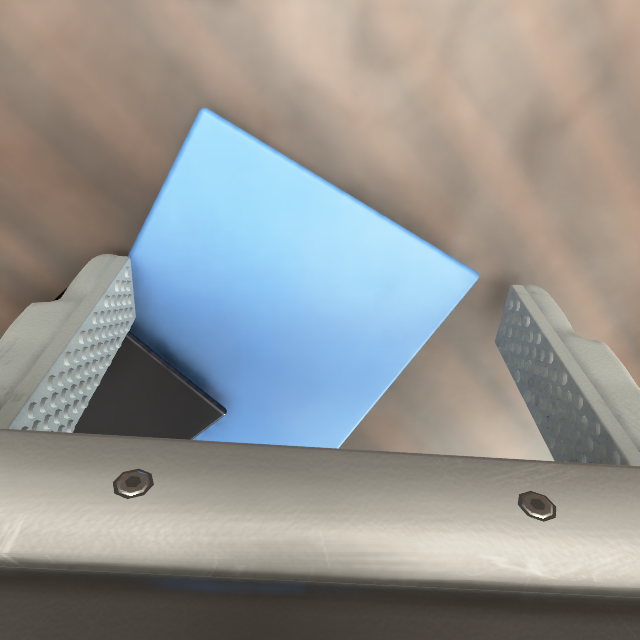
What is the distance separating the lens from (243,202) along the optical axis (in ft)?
0.495

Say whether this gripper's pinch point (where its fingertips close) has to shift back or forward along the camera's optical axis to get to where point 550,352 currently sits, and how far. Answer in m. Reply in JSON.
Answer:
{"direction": "back", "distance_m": 0.032}

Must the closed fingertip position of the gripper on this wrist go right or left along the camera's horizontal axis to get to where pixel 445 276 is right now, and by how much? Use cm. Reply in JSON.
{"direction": "right", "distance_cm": 3.6}

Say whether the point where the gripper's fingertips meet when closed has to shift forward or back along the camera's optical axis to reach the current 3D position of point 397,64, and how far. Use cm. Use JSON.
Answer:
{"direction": "back", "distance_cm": 2.2}

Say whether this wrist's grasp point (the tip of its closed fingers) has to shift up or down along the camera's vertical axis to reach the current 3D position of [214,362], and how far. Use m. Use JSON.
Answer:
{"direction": "down", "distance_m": 0.019}

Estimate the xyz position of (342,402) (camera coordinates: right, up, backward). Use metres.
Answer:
(0.007, -0.027, -0.186)

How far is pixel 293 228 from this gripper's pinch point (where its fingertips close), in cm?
2.3

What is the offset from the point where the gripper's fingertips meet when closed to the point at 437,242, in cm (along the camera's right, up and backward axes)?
(3.4, 1.7, -0.3)

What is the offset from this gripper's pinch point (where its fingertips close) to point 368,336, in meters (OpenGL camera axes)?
(0.015, -0.011, -0.010)

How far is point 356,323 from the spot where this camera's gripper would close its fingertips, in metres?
0.015

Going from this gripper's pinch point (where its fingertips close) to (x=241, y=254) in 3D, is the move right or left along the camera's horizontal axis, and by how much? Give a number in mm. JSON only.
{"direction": "left", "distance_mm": 22}

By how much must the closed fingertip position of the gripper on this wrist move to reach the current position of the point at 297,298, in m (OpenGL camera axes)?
(-0.007, 0.001, -0.002)

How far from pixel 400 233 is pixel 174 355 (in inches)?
3.05

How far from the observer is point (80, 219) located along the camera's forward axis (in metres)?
0.158

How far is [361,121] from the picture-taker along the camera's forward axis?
0.149m

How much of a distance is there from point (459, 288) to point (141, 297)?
0.093 m

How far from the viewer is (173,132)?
148mm

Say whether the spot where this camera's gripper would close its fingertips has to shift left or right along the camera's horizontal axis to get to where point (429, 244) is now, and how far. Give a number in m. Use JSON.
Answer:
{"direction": "right", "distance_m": 0.031}

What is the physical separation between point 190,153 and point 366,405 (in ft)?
0.314

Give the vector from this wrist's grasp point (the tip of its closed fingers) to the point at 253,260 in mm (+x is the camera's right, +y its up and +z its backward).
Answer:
(-19, 11, 5)
